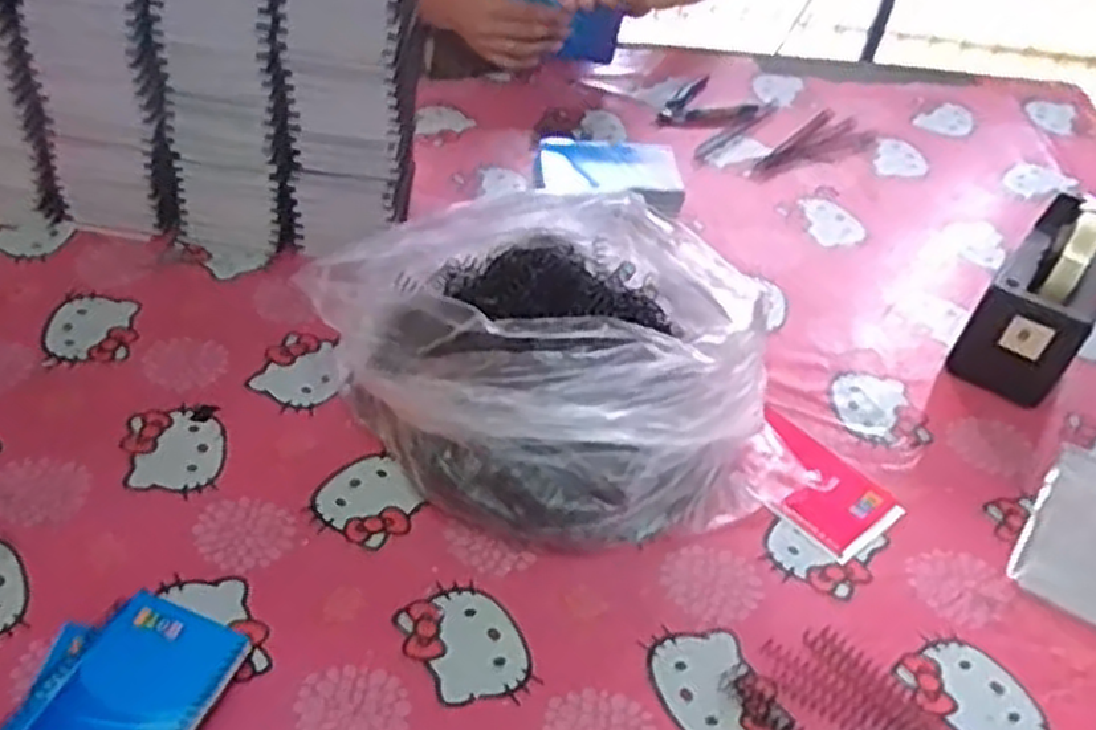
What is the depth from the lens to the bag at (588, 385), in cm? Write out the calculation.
Edge pixels: (310, 302), (772, 305)
Real size across the view ~ 32.6 cm
Size in pixels = sqrt((772 - 310)**2 + (305 - 302)**2) = 462 px
Focal length ~ 1000 px
Distance from the camera = focal length * real size / size in pixels = 1000 * 32.6 / 462 = 70.6 cm
